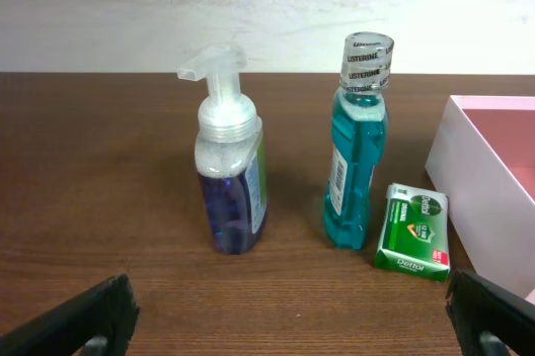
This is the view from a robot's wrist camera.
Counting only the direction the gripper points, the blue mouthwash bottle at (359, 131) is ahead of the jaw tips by 145 millimeters.
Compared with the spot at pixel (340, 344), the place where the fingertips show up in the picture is higher.
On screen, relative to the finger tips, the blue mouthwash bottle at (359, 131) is higher.
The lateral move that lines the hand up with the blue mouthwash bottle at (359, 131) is 44 millimeters right.
